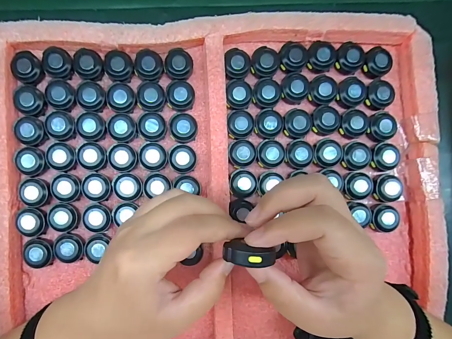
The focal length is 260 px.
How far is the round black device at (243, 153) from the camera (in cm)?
27.3
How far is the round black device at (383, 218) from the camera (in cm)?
27.6
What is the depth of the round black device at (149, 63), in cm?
26.6
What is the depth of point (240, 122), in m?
0.267
